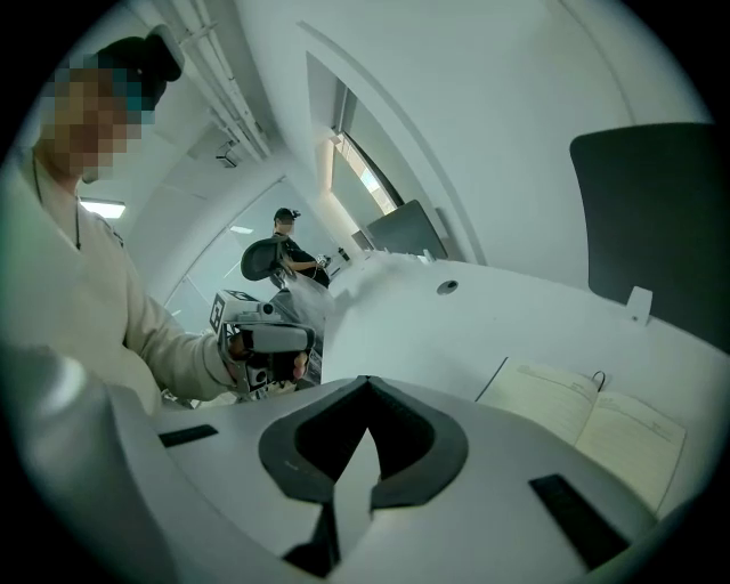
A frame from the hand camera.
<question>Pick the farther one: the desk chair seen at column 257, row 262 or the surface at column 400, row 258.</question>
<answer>The surface at column 400, row 258, by depth.</answer>
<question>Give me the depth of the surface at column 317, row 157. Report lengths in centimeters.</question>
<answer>Depth: 127.9 cm.</answer>
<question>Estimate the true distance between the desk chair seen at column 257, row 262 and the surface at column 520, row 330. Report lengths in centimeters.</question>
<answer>About 98.0 cm apart.</answer>
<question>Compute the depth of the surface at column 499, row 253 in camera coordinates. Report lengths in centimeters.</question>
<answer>Somewhere near 41.5 cm.</answer>
